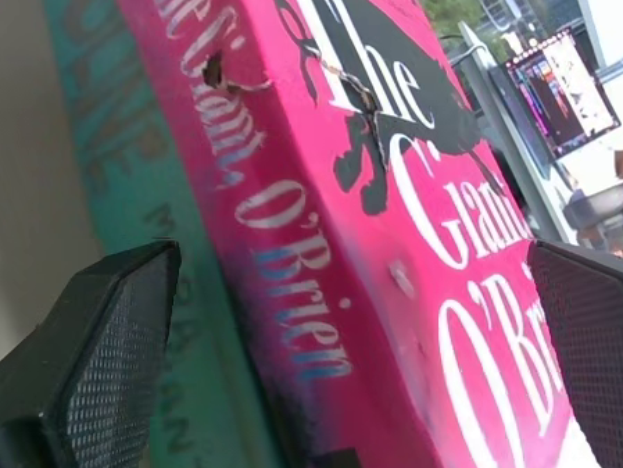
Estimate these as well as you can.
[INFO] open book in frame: false
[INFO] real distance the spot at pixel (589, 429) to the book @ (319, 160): 6.2 centimetres
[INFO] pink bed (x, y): not in frame
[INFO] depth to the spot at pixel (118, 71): 12.5 centimetres
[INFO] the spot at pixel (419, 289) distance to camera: 11.0 centimetres
